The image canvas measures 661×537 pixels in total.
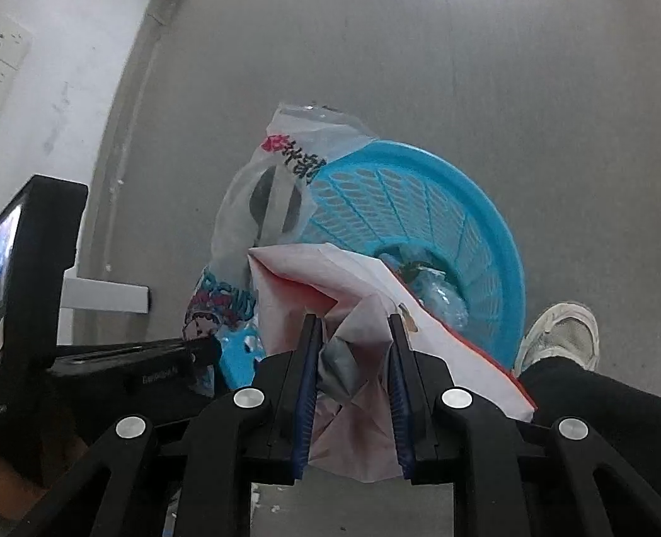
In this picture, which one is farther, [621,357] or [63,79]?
[63,79]

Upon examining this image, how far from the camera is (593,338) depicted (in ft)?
1.249

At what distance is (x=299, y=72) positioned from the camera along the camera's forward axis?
634 mm

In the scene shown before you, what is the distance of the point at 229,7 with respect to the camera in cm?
73.2

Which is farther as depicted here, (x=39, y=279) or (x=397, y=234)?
(x=397, y=234)

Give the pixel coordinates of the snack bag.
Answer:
(252,219)

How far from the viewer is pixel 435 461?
2.66 inches

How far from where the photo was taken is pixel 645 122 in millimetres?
418

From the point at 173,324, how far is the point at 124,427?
634 millimetres

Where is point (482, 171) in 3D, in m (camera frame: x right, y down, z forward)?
(0.215, -0.135, 0.508)

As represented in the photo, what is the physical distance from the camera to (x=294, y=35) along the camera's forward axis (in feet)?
2.137

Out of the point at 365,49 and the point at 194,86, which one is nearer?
the point at 365,49

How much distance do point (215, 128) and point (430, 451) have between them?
0.724 metres

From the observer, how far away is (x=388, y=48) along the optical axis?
58.2 centimetres

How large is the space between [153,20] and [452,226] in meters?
0.921

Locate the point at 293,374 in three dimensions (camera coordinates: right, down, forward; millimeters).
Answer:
(-9, 26, 91)

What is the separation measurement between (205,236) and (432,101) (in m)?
0.441

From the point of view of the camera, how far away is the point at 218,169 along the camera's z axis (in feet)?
2.178
